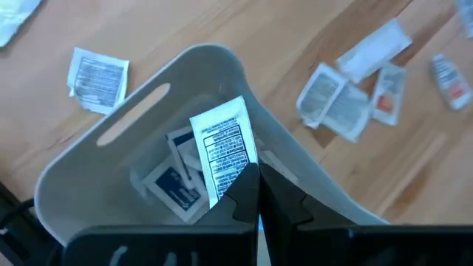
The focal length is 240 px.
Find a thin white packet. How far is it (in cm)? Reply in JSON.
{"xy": [326, 84], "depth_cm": 23.8}
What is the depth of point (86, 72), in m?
0.207
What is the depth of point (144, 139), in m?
0.191
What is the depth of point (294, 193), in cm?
7.6
